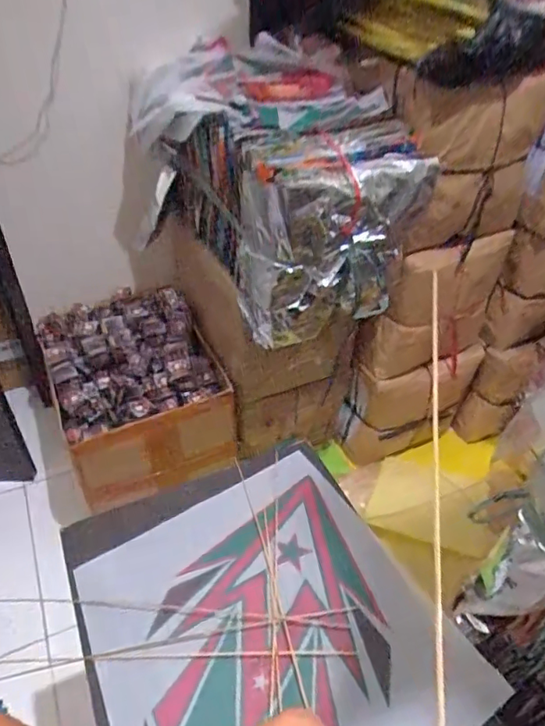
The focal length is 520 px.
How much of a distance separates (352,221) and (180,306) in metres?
0.676

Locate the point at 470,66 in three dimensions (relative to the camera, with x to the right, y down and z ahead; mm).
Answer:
(396, -593, 1048)

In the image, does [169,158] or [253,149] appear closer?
[253,149]

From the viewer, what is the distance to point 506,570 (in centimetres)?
64.5

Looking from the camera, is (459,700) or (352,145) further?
(352,145)

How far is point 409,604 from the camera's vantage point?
0.659m

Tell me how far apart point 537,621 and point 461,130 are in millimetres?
944

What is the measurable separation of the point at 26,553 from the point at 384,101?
5.233ft

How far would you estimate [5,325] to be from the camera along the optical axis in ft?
5.914

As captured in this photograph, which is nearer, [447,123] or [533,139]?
[447,123]

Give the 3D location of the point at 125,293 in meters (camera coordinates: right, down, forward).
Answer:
(-0.468, -0.220, 1.664)

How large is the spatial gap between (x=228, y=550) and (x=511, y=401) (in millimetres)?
1358

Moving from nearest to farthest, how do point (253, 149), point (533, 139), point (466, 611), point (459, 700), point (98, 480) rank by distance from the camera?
point (459, 700), point (466, 611), point (253, 149), point (533, 139), point (98, 480)

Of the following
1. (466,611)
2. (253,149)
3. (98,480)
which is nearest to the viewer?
(466,611)

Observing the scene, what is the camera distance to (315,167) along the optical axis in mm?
1003

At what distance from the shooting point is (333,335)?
4.476 ft

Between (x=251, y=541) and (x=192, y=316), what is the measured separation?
34.08 inches

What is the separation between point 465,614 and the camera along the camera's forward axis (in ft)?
2.273

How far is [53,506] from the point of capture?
1.644 meters

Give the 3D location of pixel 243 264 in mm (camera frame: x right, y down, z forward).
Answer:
(-67, -226, 1201)

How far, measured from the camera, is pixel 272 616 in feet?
2.120

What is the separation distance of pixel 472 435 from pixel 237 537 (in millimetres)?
1369

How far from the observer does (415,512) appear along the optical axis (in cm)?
151.0
